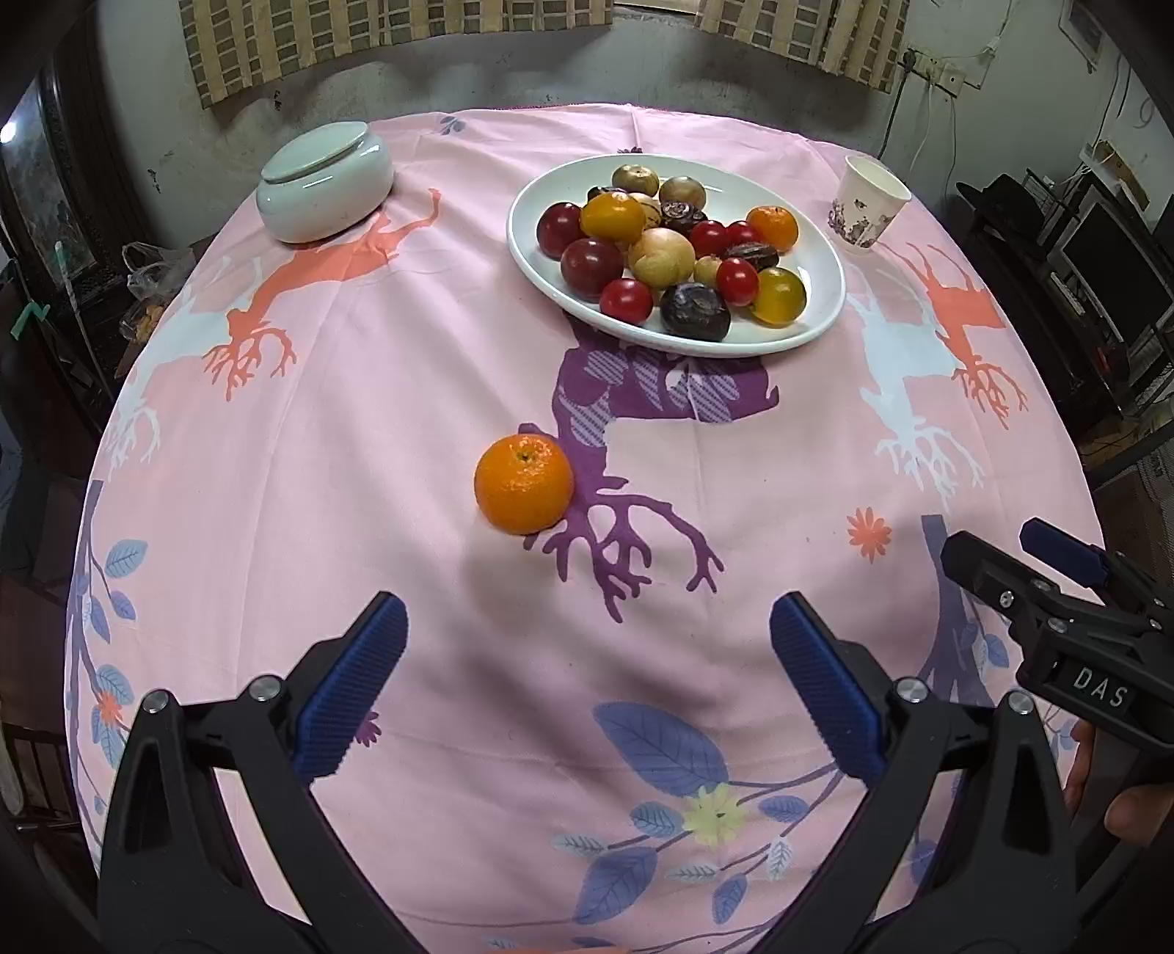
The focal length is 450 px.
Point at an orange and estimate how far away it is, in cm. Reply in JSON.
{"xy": [523, 481], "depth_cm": 19.6}
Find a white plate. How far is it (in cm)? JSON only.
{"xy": [731, 197], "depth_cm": 34.5}
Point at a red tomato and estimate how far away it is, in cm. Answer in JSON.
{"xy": [735, 273], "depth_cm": 25.1}
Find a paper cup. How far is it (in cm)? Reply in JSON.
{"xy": [870, 197], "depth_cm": 28.7}
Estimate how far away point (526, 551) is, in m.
0.215
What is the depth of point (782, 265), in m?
0.321
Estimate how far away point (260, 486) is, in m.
0.217
